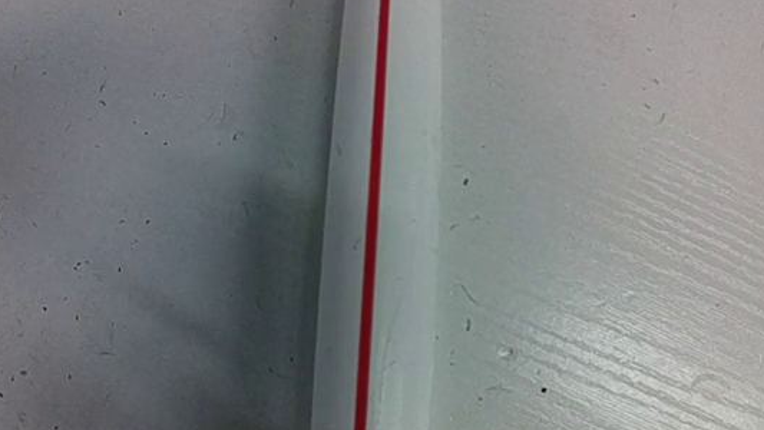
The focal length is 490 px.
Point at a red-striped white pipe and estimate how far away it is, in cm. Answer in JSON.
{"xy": [376, 316], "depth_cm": 10.5}
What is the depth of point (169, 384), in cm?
12.4
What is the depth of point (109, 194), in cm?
13.7
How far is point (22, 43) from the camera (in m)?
0.16
